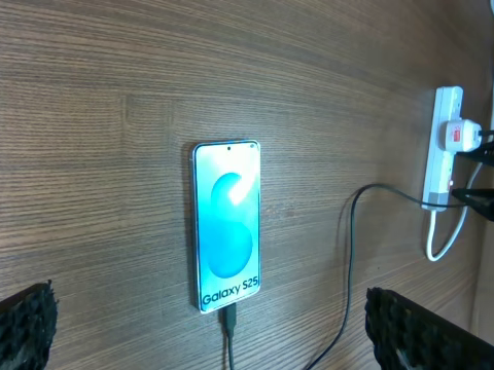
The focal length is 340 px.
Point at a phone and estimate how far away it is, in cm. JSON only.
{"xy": [224, 160], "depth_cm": 27.6}
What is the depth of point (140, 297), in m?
0.254
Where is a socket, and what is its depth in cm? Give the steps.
Location: (449, 94)
Opposite edges: (435, 203), (450, 87)
Size in pixels = √((450 - 435)² + (203 - 87)²) = 117 px
Actual size ≈ 18.9 cm
Depth = focal length × actual size / size in pixels = 340 × 18.9 / 117 = 54.9 cm
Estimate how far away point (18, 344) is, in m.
0.079
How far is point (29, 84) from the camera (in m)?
0.193
